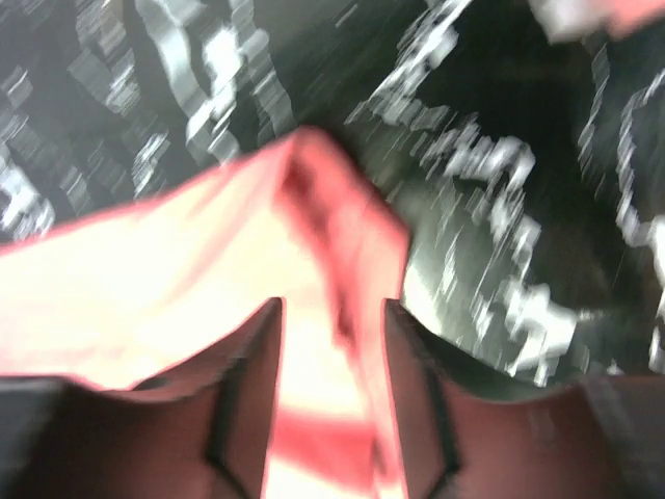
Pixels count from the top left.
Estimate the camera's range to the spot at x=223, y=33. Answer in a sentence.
The spot at x=223, y=33 sits 18.9 cm from the camera.
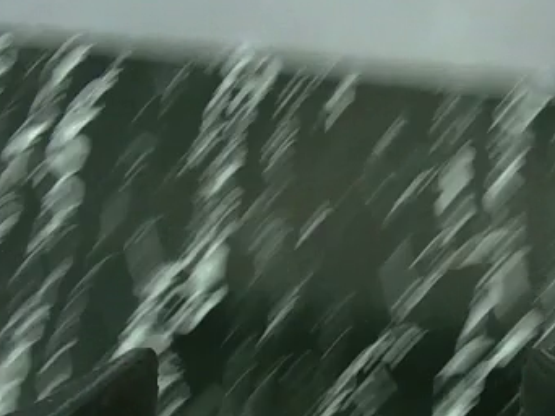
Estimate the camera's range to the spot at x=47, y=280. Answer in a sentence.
The spot at x=47, y=280 sits 49.0 cm from the camera.
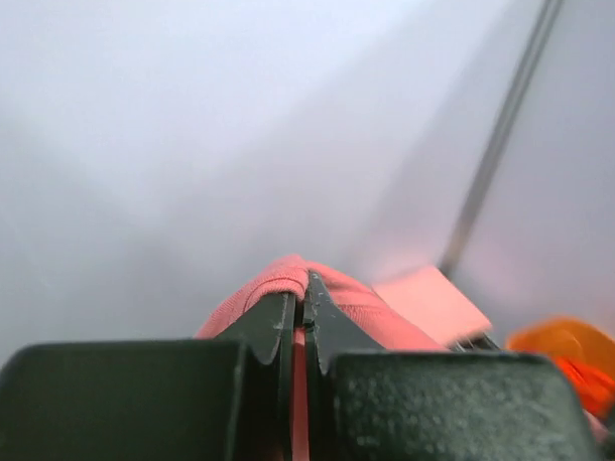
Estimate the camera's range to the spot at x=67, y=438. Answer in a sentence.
The spot at x=67, y=438 sits 2.9 cm from the camera.
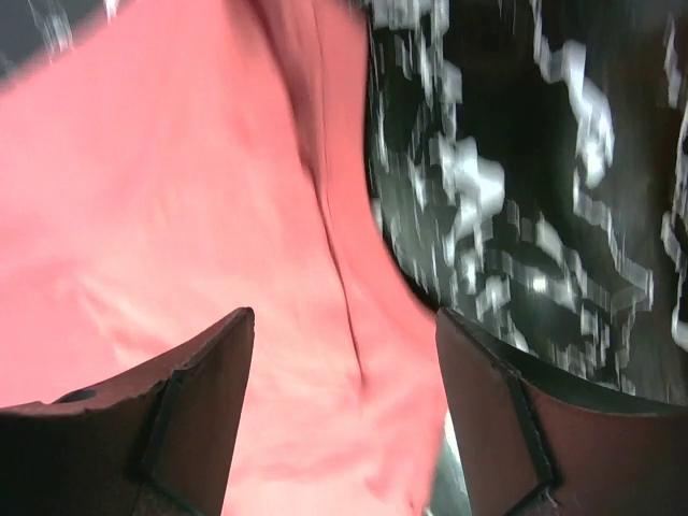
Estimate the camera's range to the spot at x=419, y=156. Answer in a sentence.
The spot at x=419, y=156 sits 19.9 cm from the camera.
